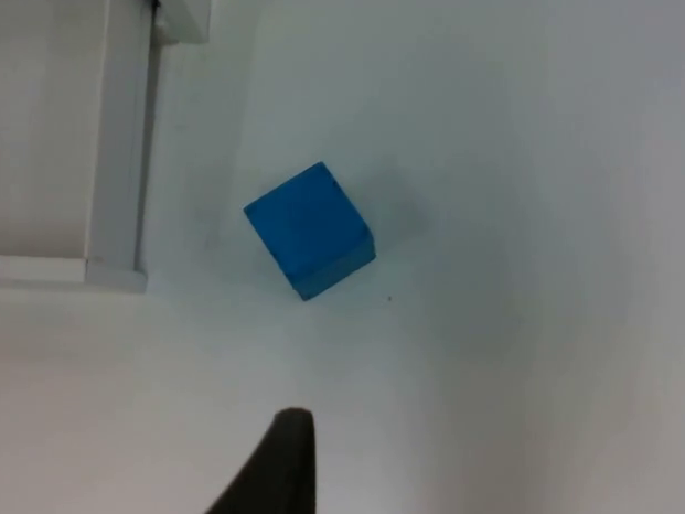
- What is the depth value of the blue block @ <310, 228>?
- 33.9 centimeters
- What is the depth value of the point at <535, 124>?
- 39.7 centimeters
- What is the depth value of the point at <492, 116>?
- 40.1 centimeters
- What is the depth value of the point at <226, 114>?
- 41.7 centimeters
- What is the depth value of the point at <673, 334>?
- 35.8 centimeters
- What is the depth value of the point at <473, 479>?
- 34.7 centimeters
